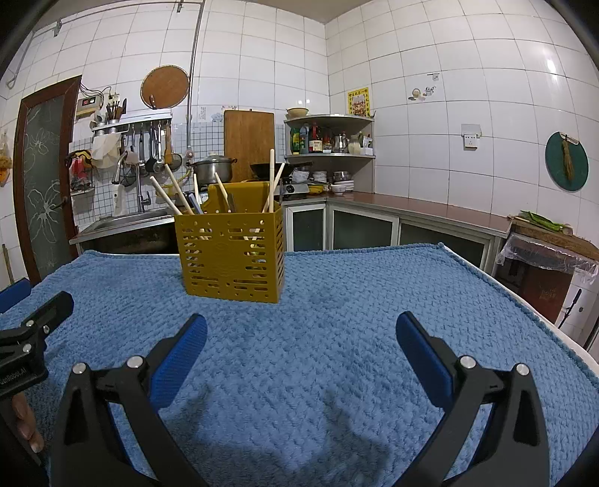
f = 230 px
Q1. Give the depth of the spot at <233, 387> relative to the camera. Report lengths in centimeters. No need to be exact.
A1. About 18 cm.

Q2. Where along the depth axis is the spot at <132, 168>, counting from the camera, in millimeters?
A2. That's 1165 mm.

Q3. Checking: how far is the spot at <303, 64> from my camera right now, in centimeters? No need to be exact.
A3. It's about 172 cm away.

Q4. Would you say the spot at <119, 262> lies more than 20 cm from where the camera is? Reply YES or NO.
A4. YES.

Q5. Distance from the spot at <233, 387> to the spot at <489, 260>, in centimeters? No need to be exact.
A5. Just about 99 cm.

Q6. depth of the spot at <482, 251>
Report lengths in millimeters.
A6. Approximately 757 mm.

